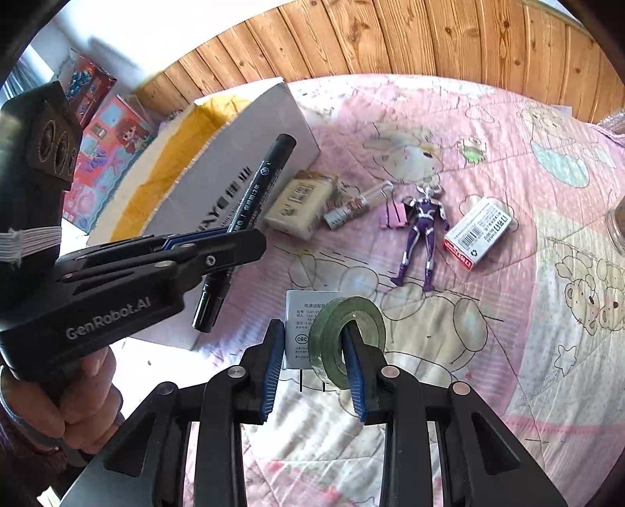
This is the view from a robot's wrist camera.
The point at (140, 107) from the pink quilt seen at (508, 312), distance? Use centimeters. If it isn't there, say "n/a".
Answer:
107.8 cm
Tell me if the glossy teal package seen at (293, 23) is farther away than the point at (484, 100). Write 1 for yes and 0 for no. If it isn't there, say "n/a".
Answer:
n/a
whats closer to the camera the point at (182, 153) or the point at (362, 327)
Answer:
the point at (362, 327)
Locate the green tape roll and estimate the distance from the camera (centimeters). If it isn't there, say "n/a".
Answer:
(321, 343), 10.4 cm
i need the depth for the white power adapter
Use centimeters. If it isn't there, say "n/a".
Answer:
11.6 cm
